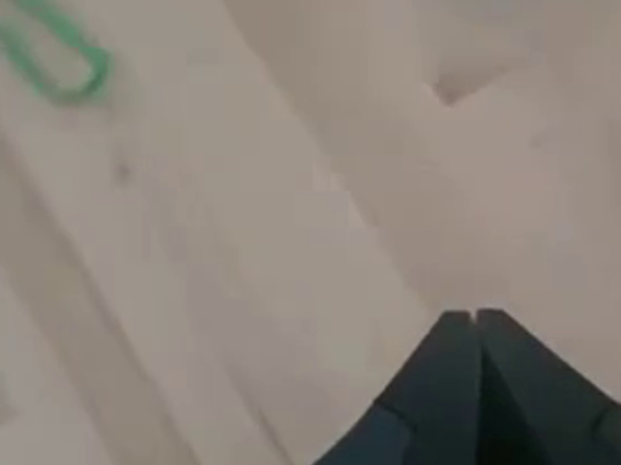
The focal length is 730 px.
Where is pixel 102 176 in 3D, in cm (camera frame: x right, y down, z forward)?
(-7.4, -2.0, 27.6)

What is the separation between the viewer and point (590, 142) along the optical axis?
0.824 ft

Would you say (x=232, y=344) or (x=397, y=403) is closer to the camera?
(x=397, y=403)

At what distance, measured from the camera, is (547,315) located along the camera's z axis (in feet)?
0.802

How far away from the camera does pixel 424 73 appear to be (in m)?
0.264

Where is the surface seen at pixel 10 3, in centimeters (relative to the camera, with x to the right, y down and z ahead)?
(-11.3, -8.7, 29.2)

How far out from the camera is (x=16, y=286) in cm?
27.4

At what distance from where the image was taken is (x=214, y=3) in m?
0.280

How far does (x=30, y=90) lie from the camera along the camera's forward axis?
0.936 feet

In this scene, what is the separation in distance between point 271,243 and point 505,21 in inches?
4.63

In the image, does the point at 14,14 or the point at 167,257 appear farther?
the point at 14,14

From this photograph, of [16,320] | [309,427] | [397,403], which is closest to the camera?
[397,403]

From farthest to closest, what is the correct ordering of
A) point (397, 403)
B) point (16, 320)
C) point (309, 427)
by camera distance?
point (16, 320) → point (309, 427) → point (397, 403)

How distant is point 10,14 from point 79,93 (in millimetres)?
43

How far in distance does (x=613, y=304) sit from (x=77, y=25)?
0.724 feet

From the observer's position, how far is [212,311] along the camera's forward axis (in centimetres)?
26.2

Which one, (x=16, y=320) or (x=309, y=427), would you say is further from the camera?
(x=16, y=320)

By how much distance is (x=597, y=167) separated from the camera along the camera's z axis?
0.250 m

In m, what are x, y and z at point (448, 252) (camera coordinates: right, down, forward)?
(0.049, 0.007, 0.253)

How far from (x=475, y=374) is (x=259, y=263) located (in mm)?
183

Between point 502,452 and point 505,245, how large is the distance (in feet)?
0.577

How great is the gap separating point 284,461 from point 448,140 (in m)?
0.125

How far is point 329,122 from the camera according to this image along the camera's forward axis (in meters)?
0.267
